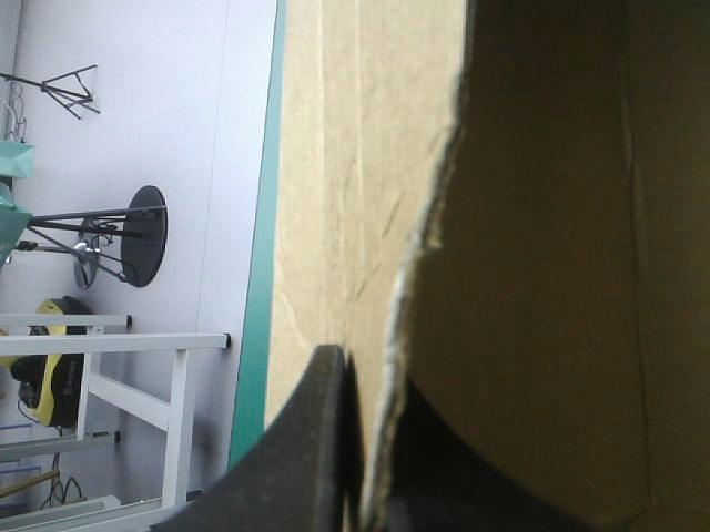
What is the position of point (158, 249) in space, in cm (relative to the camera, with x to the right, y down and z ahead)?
(-66.9, 3.9, 191.4)

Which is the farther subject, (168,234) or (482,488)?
(168,234)

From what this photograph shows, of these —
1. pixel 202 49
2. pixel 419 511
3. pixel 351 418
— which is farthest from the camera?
pixel 202 49

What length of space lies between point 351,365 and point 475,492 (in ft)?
0.130

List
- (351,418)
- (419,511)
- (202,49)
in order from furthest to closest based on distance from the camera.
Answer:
(202,49) → (351,418) → (419,511)

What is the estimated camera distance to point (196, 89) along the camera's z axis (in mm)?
1898

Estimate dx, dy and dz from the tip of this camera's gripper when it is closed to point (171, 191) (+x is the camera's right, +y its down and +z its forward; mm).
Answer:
(-632, -200, 1819)

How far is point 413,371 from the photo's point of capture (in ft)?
0.577

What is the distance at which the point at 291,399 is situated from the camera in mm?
92

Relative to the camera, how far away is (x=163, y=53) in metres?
2.110

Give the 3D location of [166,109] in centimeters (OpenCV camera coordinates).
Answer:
(-67.6, -47.9, 203.3)

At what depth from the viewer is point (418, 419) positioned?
0.084 metres

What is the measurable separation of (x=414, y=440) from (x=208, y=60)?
195.9cm

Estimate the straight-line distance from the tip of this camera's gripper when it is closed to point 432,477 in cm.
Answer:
5.2

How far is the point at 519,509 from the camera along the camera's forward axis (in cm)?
6.1

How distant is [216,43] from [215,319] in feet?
2.996

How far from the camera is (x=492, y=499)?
0.207 feet

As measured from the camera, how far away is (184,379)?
1.493 metres

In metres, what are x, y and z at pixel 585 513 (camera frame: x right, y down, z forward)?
(0.084, 0.099, 0.199)

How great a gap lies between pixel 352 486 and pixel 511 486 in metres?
0.028

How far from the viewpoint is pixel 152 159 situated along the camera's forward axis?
2071 millimetres

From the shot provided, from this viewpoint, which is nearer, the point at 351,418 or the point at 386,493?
the point at 386,493

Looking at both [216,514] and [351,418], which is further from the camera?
[351,418]

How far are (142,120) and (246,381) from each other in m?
1.970

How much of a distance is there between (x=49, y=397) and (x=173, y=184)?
89.2cm

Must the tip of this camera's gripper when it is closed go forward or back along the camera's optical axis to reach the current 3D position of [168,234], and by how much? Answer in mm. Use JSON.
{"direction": "forward", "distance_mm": 1802}
